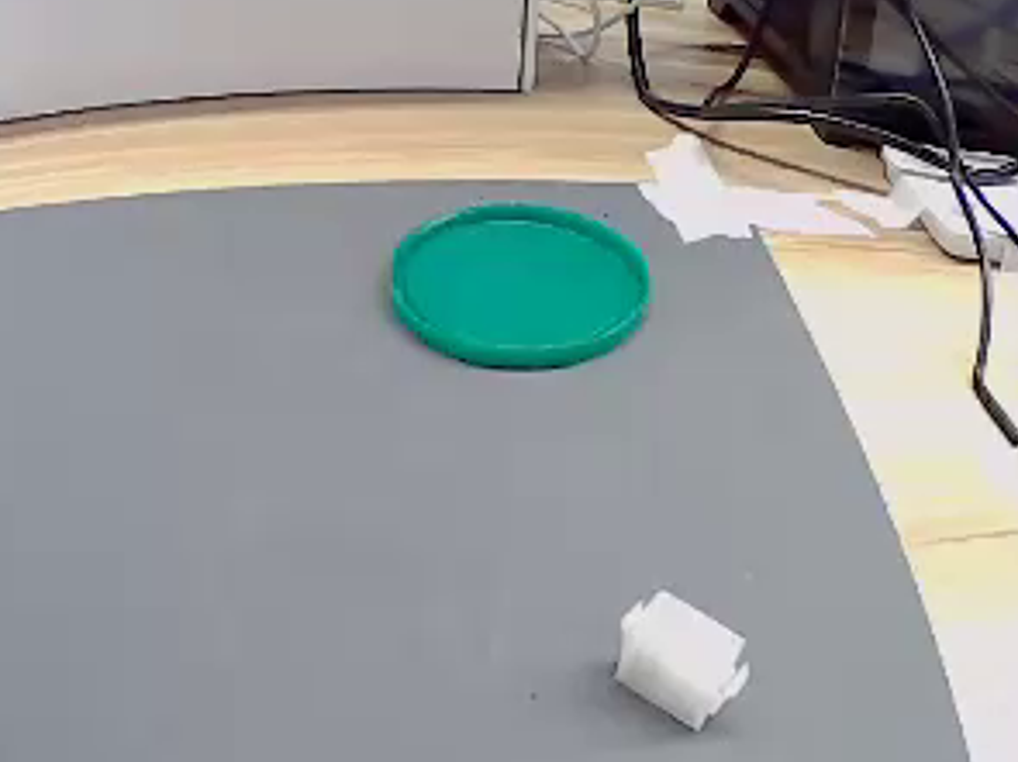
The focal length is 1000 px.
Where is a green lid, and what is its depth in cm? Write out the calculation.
Position in the image: (505, 284)
Edges: (391, 286), (650, 286)
Apparent size = 650 - 391 = 259 px
Actual size ~ 8.6 cm
Depth = focal length * actual size / apparent size = 1000 * 8.6 / 259 = 33.2 cm
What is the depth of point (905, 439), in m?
0.279
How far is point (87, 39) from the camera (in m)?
0.418
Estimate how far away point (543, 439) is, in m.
0.275
